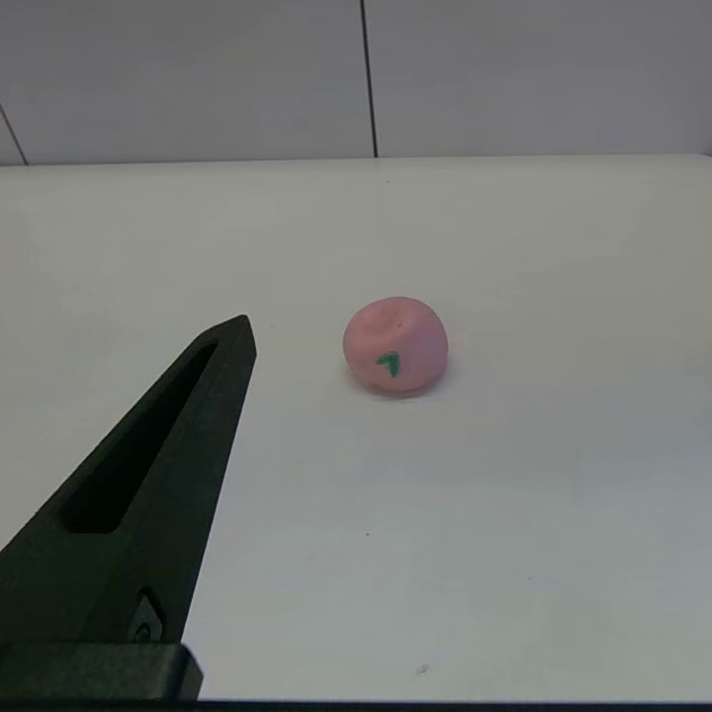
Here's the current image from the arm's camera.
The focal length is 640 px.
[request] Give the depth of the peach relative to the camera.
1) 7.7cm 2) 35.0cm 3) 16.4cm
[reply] 2
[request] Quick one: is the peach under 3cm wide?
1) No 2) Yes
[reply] 1
